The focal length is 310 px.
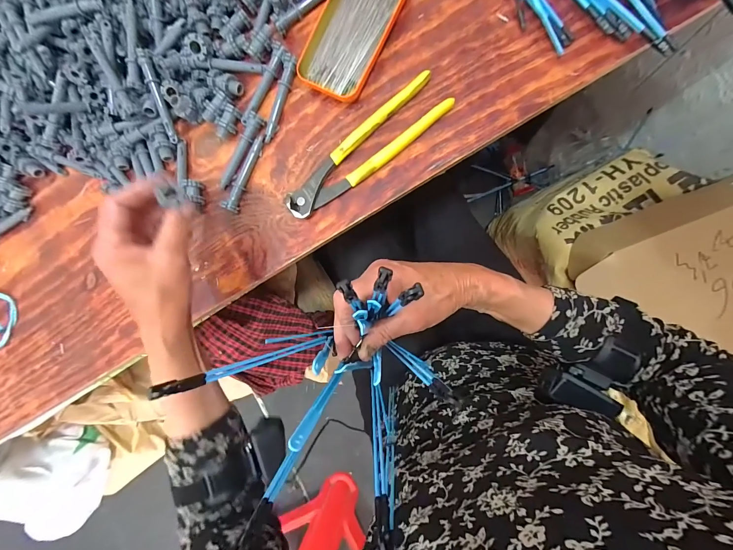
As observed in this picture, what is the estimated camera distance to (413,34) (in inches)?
13.38

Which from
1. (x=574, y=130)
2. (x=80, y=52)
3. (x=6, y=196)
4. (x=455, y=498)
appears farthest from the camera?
(x=574, y=130)

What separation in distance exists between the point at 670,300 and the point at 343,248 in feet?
1.885

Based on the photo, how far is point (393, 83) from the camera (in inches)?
13.44

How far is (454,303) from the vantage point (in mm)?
284

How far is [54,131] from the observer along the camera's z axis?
0.404 metres

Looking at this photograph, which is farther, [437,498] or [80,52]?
[80,52]

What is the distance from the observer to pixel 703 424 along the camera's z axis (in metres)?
0.216

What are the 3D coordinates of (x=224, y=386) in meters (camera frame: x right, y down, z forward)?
(-0.462, 0.361, 1.002)

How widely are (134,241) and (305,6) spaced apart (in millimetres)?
317

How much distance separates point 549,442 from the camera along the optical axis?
231 millimetres

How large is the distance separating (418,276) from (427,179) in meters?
0.120

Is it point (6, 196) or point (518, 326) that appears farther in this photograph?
point (6, 196)

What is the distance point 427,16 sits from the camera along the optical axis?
0.337m

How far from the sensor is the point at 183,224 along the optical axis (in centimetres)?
29.8

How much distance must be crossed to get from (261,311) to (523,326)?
1.699 feet

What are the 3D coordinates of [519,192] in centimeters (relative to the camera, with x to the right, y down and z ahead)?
(52.7, -28.2, 105.8)

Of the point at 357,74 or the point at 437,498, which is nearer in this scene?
the point at 437,498

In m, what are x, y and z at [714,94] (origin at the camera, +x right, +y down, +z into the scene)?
(0.713, -0.371, 0.632)

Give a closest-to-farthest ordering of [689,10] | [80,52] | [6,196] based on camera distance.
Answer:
[689,10], [80,52], [6,196]

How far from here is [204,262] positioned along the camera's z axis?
1.270 feet

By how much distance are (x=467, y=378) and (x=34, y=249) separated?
63.2cm

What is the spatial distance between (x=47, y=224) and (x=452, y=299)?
57.0 cm
